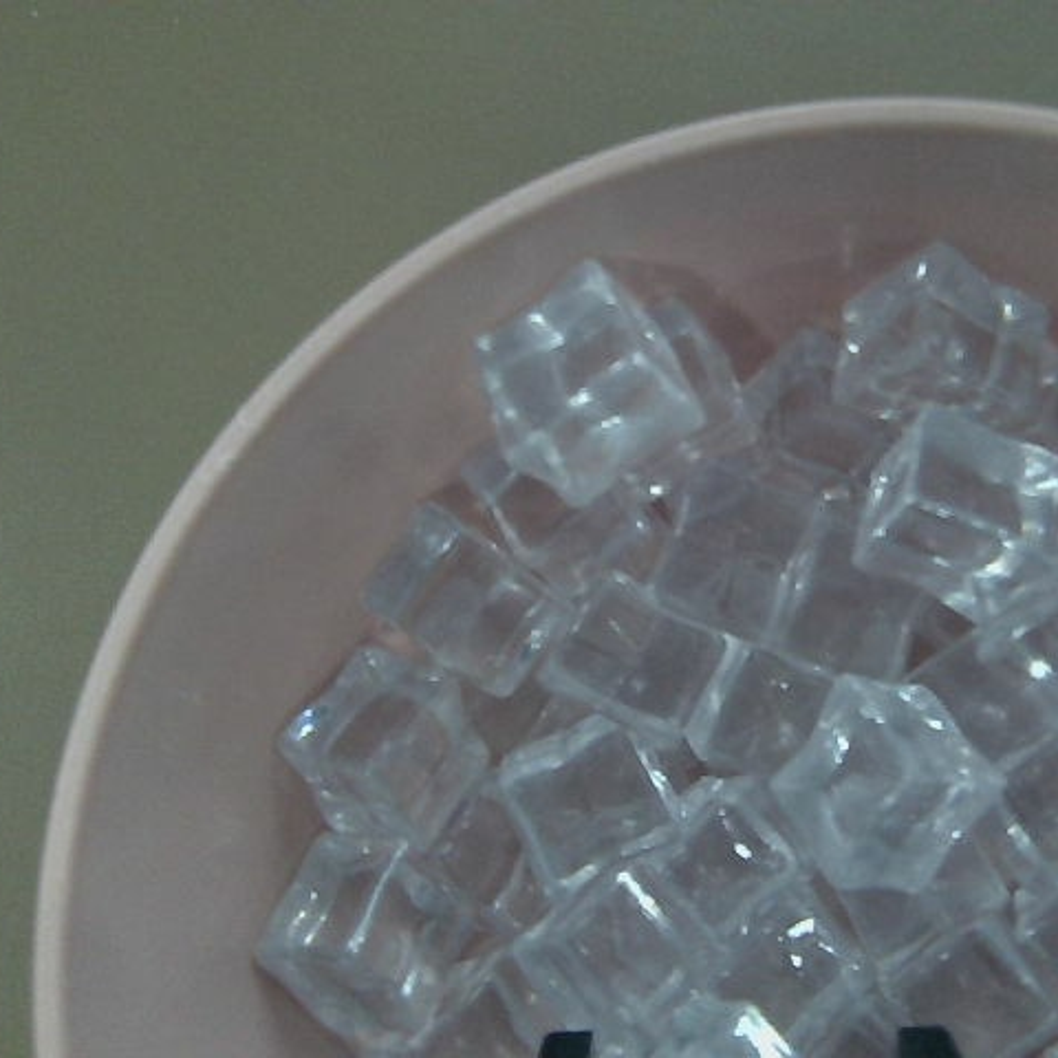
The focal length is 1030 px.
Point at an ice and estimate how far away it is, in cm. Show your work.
Pixel: (591, 395)
Opposite edges: (499, 439), (660, 332)
Apparent span = sqrt((660 - 499)^2 + (439 - 332)^2) = 193 px
Real span: about 2.8 cm
Distance = focal length * real span / apparent span = 1030 * 2.8 / 193 = 14.9 cm
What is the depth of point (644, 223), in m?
0.138
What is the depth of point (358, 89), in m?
0.230
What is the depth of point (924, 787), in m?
0.156
